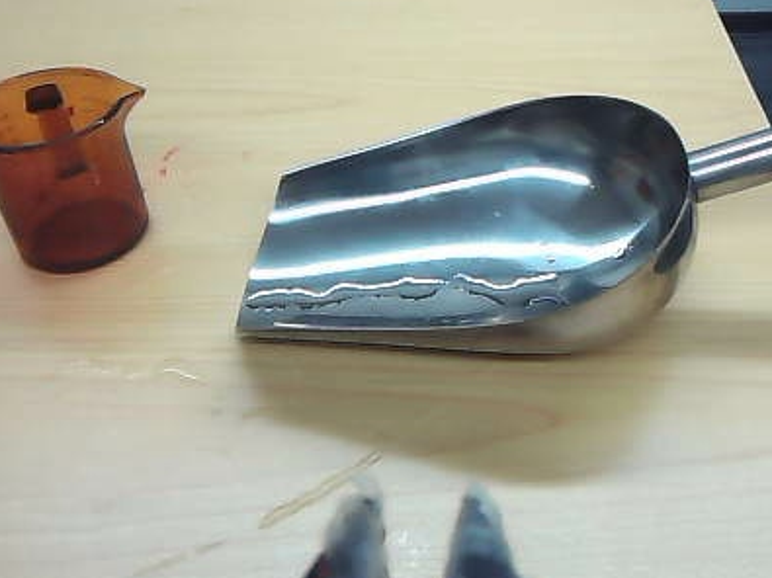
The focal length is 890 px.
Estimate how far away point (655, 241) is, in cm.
30.7
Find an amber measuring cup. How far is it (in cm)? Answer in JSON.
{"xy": [16, 141], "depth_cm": 33.8}
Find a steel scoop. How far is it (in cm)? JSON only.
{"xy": [524, 227], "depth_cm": 33.7}
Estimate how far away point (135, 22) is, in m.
0.520
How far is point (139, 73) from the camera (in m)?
0.473
